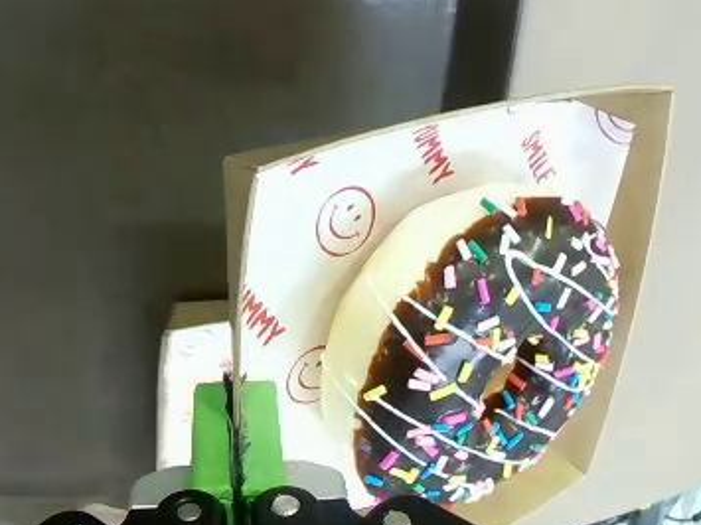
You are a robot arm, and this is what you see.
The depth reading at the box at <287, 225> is 15.2 cm.
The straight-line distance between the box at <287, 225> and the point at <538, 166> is 7.5 cm.
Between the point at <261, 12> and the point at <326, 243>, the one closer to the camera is the point at <326, 243>.
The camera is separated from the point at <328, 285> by 16.7 cm.
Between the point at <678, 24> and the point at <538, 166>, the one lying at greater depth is the point at <678, 24>.
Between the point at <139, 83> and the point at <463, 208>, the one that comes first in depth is the point at <463, 208>.
